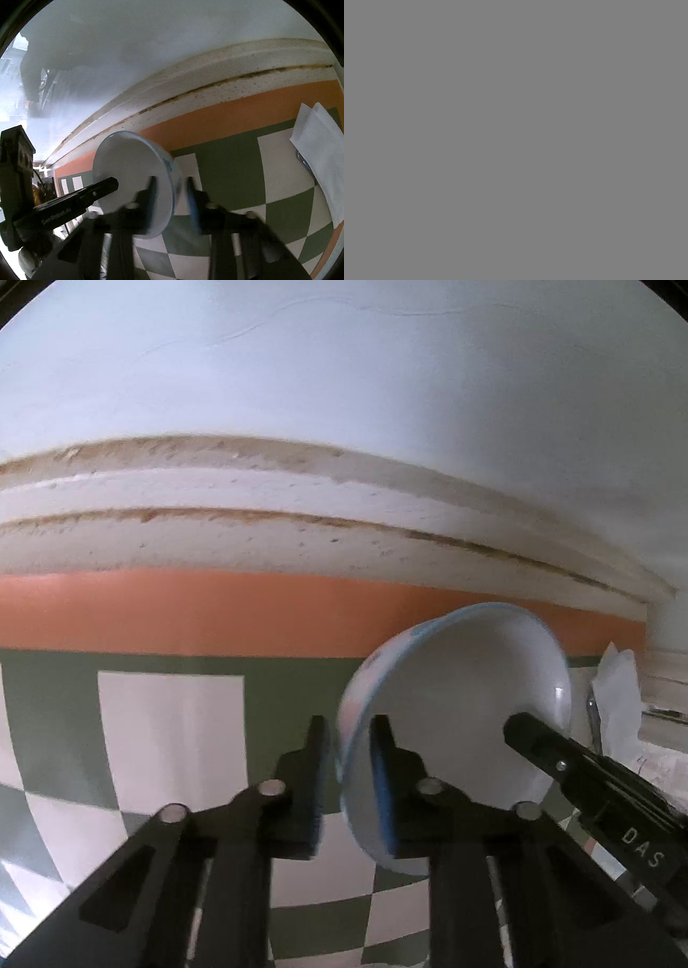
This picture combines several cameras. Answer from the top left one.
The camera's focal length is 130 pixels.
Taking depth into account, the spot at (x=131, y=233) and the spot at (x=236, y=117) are 14.7 cm apart.
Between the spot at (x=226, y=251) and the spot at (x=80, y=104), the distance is 21.1 cm.
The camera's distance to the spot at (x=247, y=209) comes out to 12.6 cm.
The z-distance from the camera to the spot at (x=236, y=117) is 13.6 cm.
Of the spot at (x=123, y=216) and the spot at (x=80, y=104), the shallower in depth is the spot at (x=123, y=216).
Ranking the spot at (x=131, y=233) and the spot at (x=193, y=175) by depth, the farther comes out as the spot at (x=193, y=175).
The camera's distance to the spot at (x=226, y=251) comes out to 4.8 cm.
